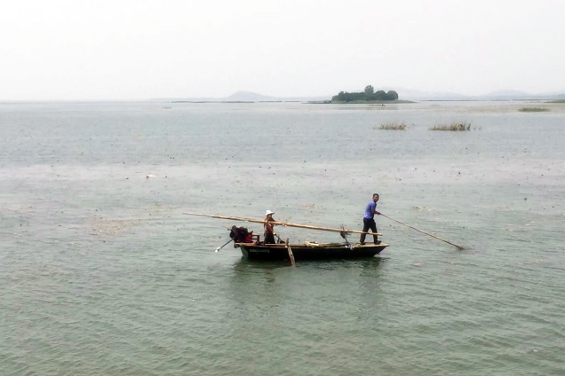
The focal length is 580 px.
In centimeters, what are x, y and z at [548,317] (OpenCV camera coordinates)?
(748, 366, 1622)

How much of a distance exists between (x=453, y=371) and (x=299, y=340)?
392 centimetres

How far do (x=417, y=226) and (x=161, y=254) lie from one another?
11283 mm

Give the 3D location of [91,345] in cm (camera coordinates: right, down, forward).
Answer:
(-495, 408, 1499)

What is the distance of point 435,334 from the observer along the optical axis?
15.4 m

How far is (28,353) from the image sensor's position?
14591mm

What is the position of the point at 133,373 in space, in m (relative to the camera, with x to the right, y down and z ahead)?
(-3.51, 4.39, 13.66)

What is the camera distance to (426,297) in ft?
58.5

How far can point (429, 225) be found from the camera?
85.0 feet

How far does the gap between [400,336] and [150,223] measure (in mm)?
15100

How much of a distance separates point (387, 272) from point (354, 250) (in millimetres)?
1795

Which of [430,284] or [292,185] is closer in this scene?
[430,284]

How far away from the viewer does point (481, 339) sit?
1506 centimetres

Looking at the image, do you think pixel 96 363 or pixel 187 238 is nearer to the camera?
pixel 96 363

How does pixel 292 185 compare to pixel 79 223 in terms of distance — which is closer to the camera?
pixel 79 223

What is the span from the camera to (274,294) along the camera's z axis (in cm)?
1849

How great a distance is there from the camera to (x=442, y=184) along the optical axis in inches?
1438

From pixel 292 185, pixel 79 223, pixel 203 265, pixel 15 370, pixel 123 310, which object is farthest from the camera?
pixel 292 185

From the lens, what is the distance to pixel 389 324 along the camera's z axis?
1615 centimetres

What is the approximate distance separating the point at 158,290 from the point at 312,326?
554 cm

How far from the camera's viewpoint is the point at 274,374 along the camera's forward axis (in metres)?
13.6

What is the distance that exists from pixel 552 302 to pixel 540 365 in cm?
391

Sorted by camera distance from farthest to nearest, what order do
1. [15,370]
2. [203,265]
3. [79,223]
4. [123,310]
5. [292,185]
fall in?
[292,185] > [79,223] > [203,265] > [123,310] > [15,370]
